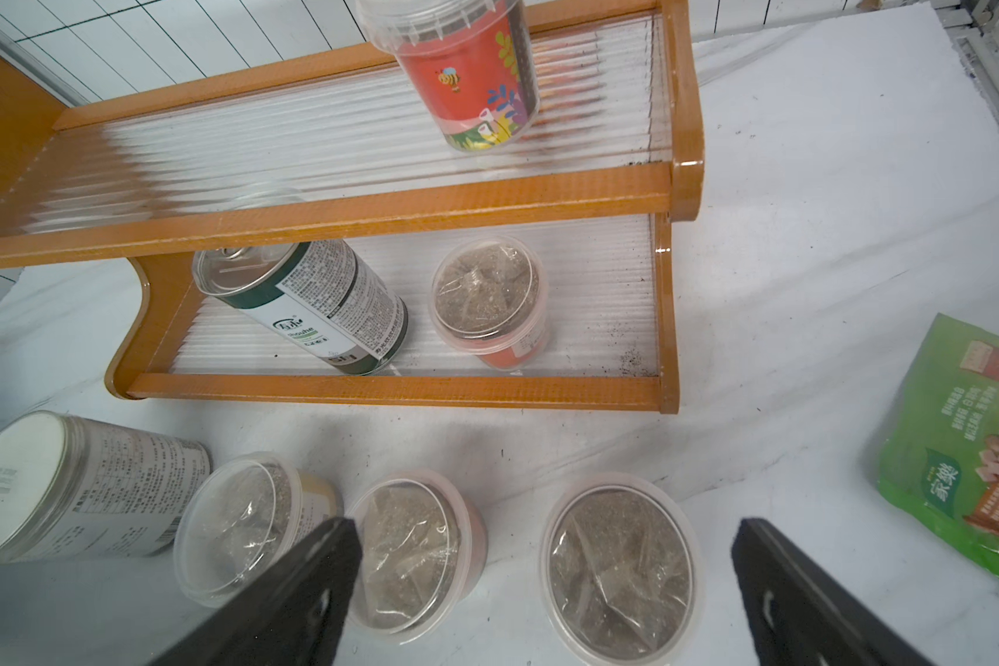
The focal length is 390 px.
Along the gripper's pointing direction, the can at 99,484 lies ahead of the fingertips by 11.7 centimetres.
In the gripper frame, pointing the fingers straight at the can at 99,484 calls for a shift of 29.3 centimetres left and 11.7 centimetres down.
